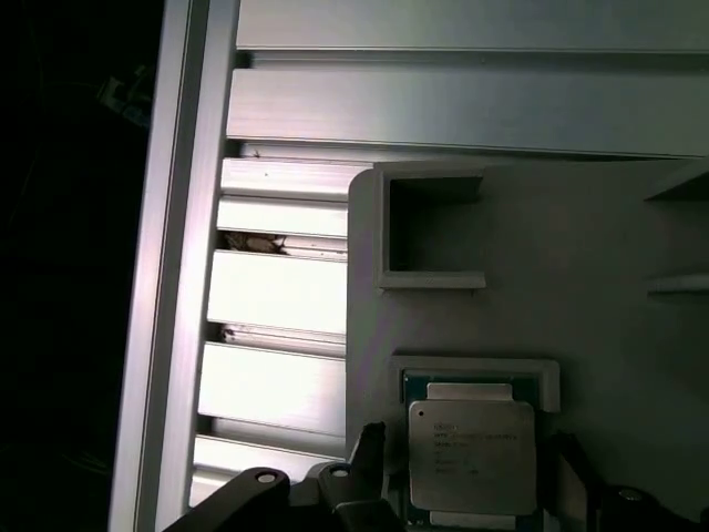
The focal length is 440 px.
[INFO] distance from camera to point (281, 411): 180mm
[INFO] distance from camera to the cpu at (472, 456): 140mm
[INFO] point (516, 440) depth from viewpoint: 138mm
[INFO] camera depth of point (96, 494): 1068mm
